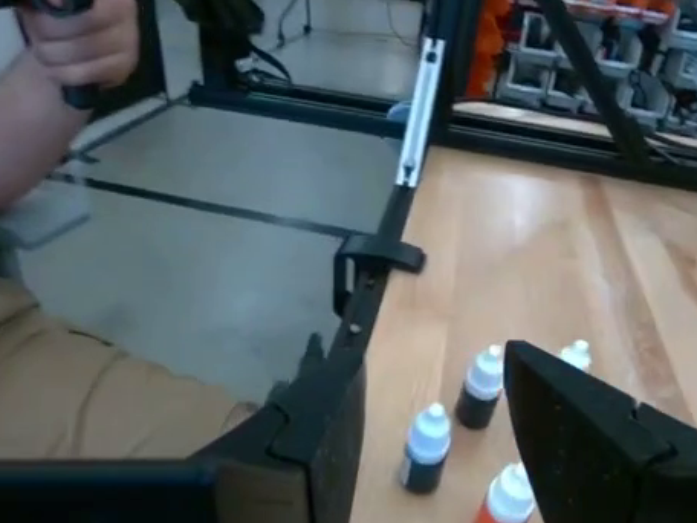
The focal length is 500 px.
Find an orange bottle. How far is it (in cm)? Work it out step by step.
Pixel: (503, 516)
Edge pixels: (485, 498), (528, 518)
Apparent span = sqrt((528 - 485)^2 + (518 - 498)^2) = 47 px
True span ≈ 1.7 cm
Depth = focal length * true span / apparent span = 500 * 1.7 / 47 = 18.1 cm
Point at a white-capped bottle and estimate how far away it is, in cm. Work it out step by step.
Pixel: (428, 435)
Edge pixels: (407, 444), (446, 452)
Apparent span = sqrt((446 - 407)^2 + (452 - 444)^2) = 40 px
True span ≈ 1.6 cm
Depth = focal length * true span / apparent span = 500 * 1.6 / 40 = 20.0 cm
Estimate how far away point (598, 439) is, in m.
0.068
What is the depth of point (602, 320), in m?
0.334
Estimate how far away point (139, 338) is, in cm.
140.6
